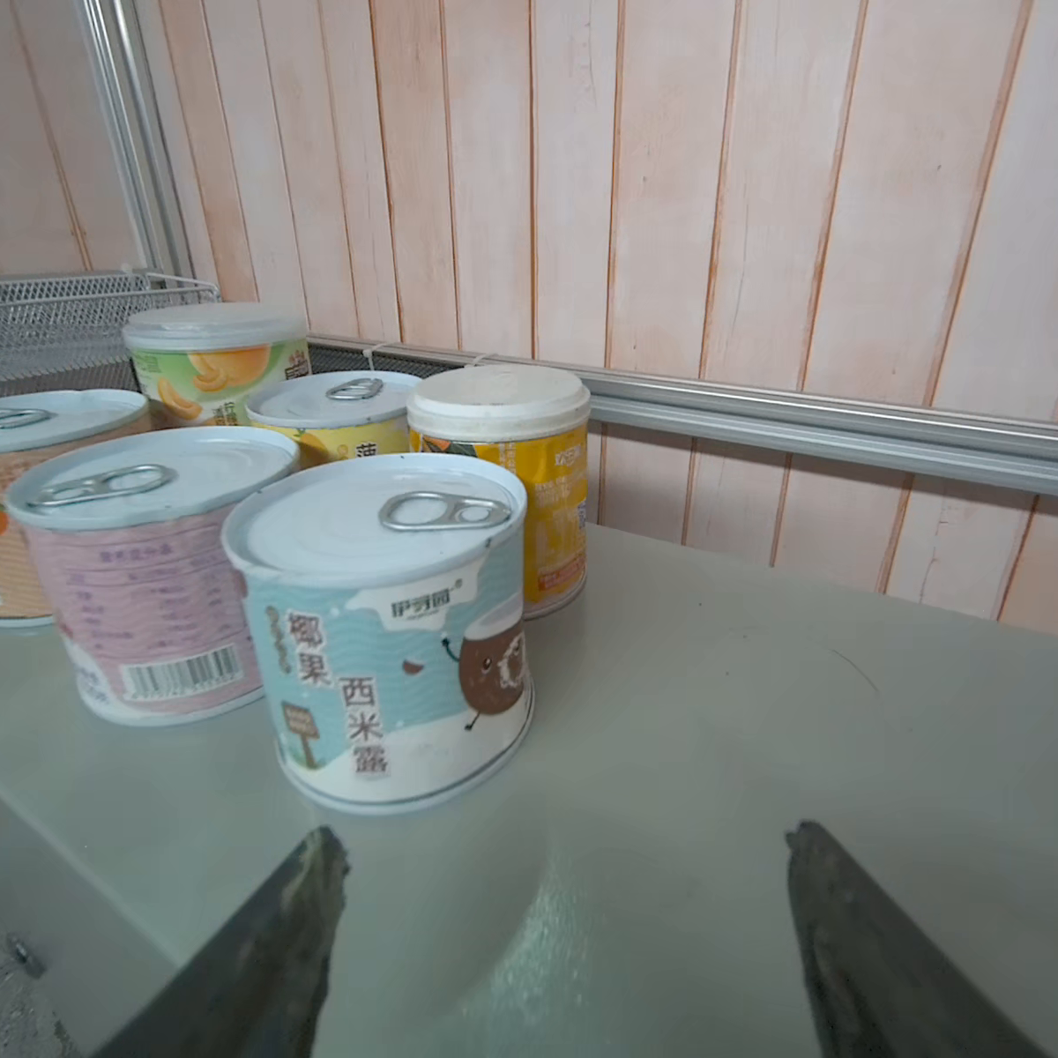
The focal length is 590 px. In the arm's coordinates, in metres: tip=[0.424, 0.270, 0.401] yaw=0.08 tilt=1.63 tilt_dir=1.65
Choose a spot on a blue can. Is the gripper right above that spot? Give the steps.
Blue can: pixel (388, 631)
Going straight down, the gripper lands at: (555, 1012)
Offset right in the image ≈ -0.035 m
Offset up in the image ≈ 0.041 m
Image right, in the arm's axes = (cos(yaw), sin(yaw)) = (cos(0.08), sin(0.08)) = (0.997, 0.080)
Image up, in the arm's axes = (-sin(yaw), cos(yaw)) = (-0.080, 0.997)
Move = offset right × image right + offset up × image up = -0.035 × (0.997, 0.080) + 0.041 × (-0.080, 0.997) = (-0.038, 0.038) m
Goal = tip + move = (0.424, 0.270) + (-0.038, 0.038) = (0.386, 0.308) m
Length of the move = √((-0.038)² + 0.038²) = 0.054 m
Lined up (within 0.02 m)? 0.054 ≥ 0.02, so no
